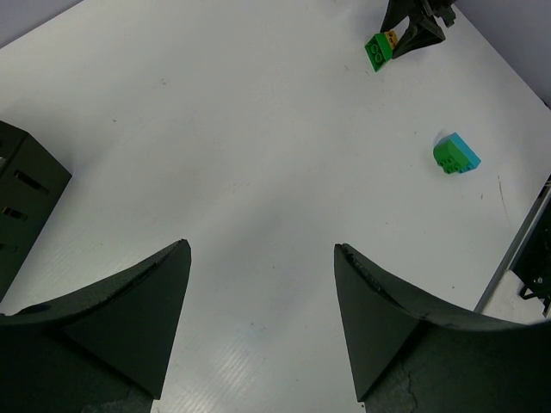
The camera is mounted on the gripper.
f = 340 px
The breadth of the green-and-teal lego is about 6.5 centimeters.
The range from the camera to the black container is 30.1 centimeters.
